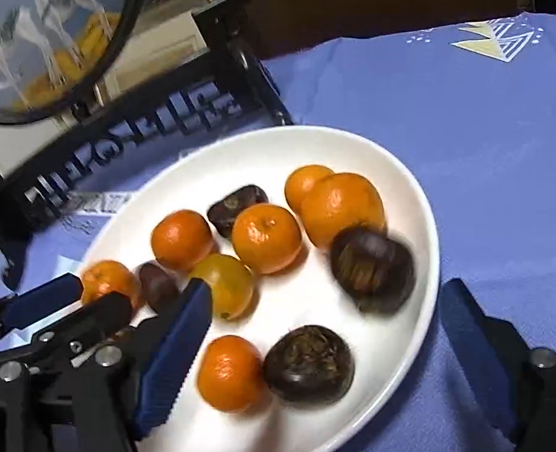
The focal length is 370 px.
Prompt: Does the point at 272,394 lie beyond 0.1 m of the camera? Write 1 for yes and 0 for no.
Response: 1

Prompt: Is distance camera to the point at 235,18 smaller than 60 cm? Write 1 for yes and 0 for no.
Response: 1

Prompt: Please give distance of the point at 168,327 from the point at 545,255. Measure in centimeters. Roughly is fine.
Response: Best guess: 19 cm.

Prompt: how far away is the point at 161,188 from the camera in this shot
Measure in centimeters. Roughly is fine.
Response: Close to 30 cm.

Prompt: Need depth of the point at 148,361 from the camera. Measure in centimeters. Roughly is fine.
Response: About 8 cm.

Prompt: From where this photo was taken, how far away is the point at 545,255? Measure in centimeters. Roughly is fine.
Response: That's 16 cm.

